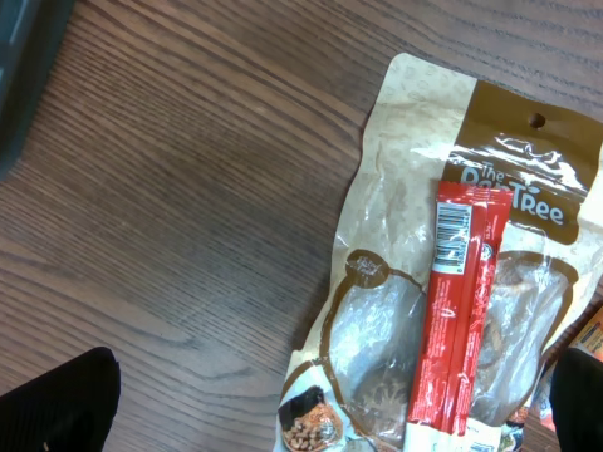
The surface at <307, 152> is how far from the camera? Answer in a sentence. Its depth is about 21.7 cm.
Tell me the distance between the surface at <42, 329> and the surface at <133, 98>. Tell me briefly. Approximately 15.4 cm.
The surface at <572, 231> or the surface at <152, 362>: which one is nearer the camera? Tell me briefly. The surface at <572, 231>, I think.
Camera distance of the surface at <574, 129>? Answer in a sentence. It's 18.9 cm away.
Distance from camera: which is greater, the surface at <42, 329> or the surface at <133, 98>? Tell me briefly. The surface at <42, 329>, by depth.
